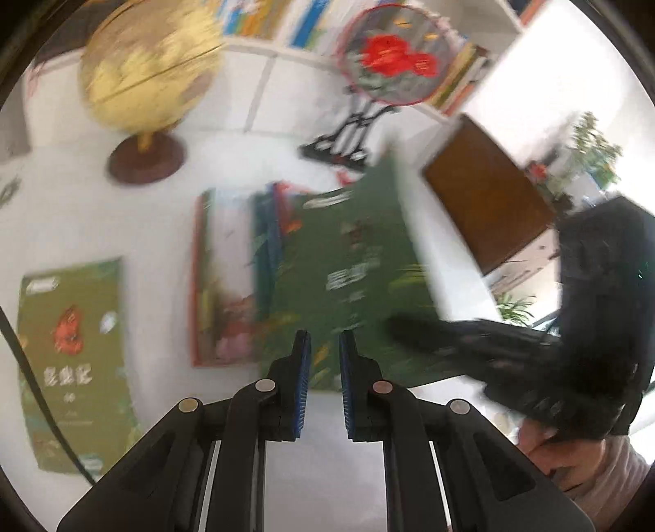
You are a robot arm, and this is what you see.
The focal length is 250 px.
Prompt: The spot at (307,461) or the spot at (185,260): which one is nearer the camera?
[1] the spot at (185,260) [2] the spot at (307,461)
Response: 2

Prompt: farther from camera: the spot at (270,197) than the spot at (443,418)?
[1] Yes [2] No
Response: 1

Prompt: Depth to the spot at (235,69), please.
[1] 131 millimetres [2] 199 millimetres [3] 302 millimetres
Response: 3

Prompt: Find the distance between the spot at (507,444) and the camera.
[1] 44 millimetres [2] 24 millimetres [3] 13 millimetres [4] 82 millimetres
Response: 1

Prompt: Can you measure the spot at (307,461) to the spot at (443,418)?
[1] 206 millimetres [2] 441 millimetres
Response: 1

